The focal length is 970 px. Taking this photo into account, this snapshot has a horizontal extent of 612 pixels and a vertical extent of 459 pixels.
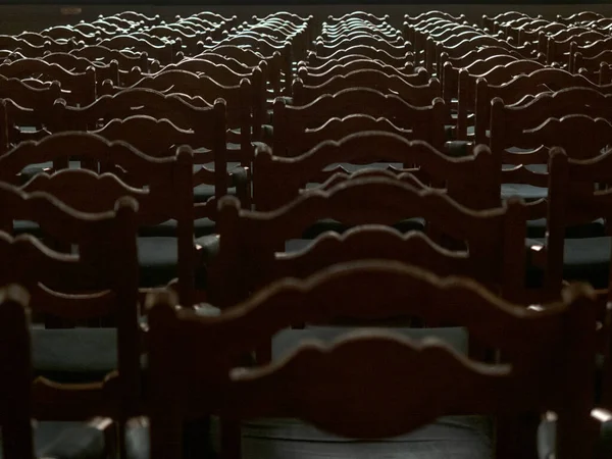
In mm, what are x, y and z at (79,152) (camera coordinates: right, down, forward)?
(-631, -214, 2686)

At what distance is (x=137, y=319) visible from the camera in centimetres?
177

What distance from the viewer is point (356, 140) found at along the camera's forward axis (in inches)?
96.0

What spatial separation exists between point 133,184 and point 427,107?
40.9 inches

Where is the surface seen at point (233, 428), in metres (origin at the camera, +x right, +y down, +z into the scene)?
(-0.11, 0.30, 1.46)

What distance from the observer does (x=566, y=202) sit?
2.41 m

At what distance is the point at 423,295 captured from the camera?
1311 mm

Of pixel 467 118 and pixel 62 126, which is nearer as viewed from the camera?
pixel 62 126

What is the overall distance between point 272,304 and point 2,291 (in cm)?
37

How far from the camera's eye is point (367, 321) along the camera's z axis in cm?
343

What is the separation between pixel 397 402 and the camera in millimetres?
1288

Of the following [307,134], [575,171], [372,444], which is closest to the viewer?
[372,444]

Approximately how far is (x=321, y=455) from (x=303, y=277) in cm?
47

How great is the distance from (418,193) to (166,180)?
855 mm

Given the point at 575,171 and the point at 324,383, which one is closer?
the point at 324,383

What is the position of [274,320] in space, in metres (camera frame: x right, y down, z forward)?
(-0.04, 0.12, 1.29)

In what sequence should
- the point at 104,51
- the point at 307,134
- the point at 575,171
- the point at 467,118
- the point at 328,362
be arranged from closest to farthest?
the point at 328,362 < the point at 575,171 < the point at 307,134 < the point at 467,118 < the point at 104,51

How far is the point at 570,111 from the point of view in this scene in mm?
3520

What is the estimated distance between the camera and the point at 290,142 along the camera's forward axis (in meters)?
3.16

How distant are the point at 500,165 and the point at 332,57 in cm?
237

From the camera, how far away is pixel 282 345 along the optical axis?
232 centimetres

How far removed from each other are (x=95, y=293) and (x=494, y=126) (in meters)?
1.45

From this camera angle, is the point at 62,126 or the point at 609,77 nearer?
the point at 62,126
